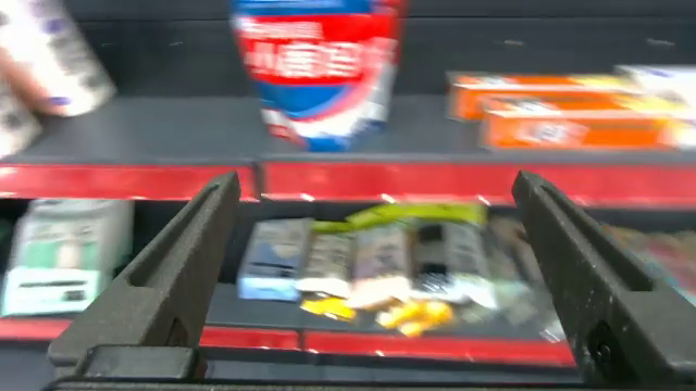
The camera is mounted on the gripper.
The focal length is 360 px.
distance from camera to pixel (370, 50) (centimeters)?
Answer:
The depth is 32.8 centimeters.
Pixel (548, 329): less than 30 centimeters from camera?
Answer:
No.
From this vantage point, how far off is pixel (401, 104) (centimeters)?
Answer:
Around 45.4 centimeters.
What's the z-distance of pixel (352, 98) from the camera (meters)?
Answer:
Looks like 0.354 meters.
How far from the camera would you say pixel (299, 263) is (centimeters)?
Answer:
Around 74.8 centimeters.
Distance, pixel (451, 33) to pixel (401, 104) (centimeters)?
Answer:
Close to 19.8 centimeters.
